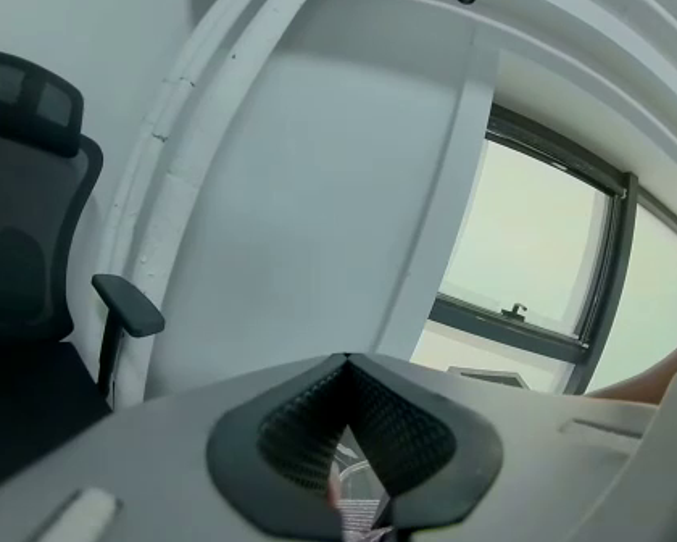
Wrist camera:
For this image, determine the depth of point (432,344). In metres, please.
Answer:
0.969
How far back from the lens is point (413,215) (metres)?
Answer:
0.618
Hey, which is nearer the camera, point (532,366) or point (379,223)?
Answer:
point (379,223)
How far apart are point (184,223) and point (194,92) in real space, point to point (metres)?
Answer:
0.332
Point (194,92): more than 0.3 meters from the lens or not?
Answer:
Yes.
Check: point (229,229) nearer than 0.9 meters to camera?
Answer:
Yes.
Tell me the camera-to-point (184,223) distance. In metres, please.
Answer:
0.518
